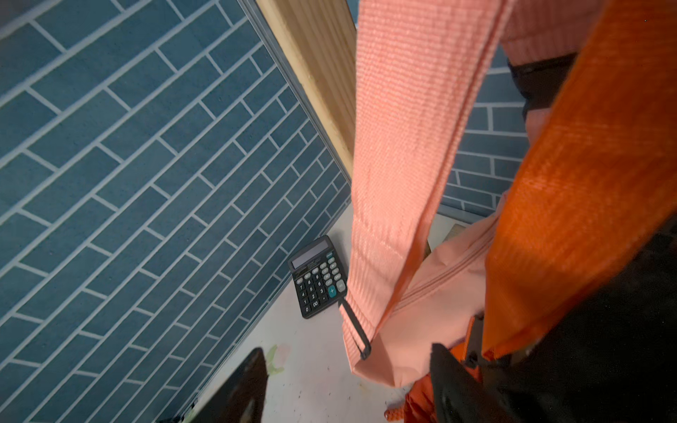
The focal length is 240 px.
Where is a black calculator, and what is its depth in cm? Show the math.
Position in the image: (318, 270)
Opposite edges: (301, 248), (330, 305)
Apparent size = √((330 - 301)² + (305 - 248)²) = 64 px
True size ≈ 14.5 cm
Distance from the camera = focal length · true size / apparent size = 240 · 14.5 / 64 = 54.4 cm
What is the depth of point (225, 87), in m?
0.43
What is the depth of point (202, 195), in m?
0.46
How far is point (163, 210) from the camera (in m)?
0.43
